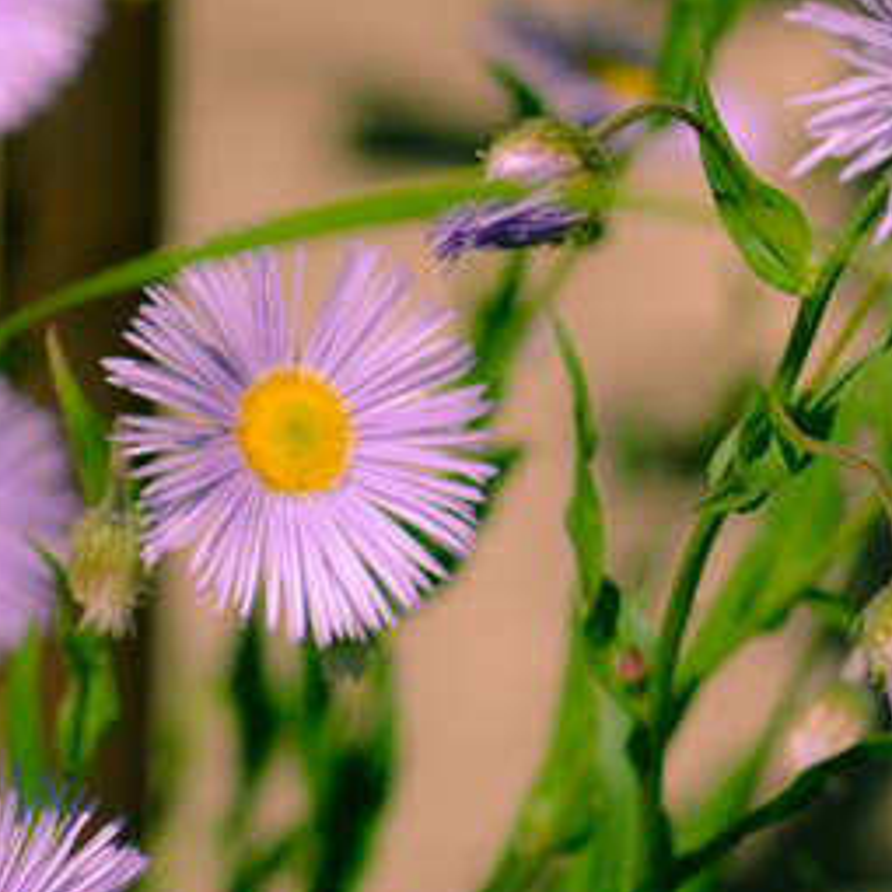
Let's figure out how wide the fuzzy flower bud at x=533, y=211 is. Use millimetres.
10 mm
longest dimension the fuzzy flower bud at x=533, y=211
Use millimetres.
17 mm
